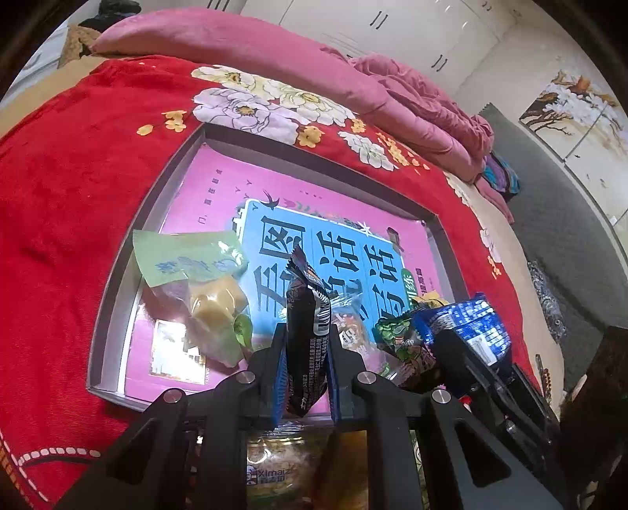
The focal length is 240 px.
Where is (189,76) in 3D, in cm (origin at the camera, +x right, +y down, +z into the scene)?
(-18.7, -30.1, 25.2)

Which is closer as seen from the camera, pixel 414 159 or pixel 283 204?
pixel 283 204

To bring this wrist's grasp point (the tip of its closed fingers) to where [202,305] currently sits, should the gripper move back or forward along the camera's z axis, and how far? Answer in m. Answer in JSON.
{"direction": "back", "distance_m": 0.026}

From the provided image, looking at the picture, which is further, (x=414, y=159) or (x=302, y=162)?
(x=414, y=159)

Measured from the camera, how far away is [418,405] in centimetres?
6.7

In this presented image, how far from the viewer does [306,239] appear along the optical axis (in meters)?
0.200

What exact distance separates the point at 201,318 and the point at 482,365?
142 millimetres

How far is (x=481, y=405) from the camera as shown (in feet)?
0.269

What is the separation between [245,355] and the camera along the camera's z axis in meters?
0.121

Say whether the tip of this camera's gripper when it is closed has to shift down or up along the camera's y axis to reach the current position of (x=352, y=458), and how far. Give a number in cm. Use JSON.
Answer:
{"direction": "down", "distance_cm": 5.6}

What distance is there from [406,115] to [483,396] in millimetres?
666

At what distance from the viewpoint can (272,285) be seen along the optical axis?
0.537ft

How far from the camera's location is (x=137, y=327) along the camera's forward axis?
10.8cm

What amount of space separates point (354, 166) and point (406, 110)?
42.3cm

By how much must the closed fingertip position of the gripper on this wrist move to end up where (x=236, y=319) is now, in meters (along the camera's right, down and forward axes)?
(-0.037, -0.009, -0.014)

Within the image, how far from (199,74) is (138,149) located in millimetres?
243

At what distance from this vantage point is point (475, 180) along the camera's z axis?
3.316 feet

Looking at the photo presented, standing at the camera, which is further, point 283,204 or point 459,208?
point 459,208

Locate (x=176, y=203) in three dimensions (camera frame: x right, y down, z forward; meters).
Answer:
(-0.099, -0.049, 0.156)

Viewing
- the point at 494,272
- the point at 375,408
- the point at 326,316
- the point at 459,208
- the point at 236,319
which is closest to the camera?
the point at 375,408

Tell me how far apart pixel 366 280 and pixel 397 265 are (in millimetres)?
55

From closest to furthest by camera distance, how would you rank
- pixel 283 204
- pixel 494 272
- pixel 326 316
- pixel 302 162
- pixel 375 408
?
1. pixel 375 408
2. pixel 326 316
3. pixel 283 204
4. pixel 302 162
5. pixel 494 272

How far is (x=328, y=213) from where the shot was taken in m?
0.229

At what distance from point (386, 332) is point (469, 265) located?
24.4 cm

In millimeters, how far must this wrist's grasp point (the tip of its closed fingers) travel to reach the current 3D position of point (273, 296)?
41

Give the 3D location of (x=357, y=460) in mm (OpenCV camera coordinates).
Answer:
(23, 92, 88)

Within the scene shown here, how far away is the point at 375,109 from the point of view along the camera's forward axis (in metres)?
0.486
